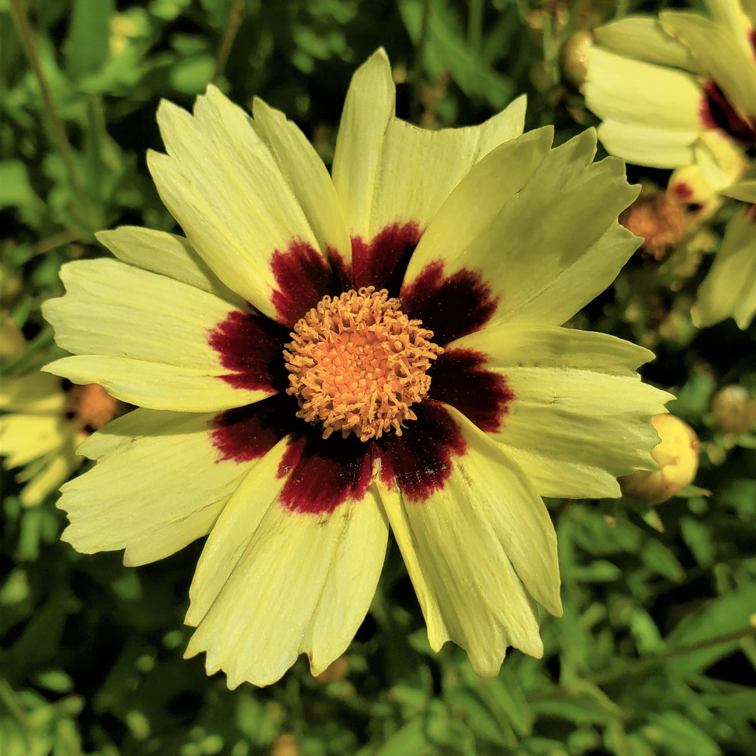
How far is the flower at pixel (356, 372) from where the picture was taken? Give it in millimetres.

Seen from the camera, the flower at pixel (356, 372) lies at a depth of 88 mm.

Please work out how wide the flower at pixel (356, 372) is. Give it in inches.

Width-wise, the flower at pixel (356, 372) comes in at 2.0 in.

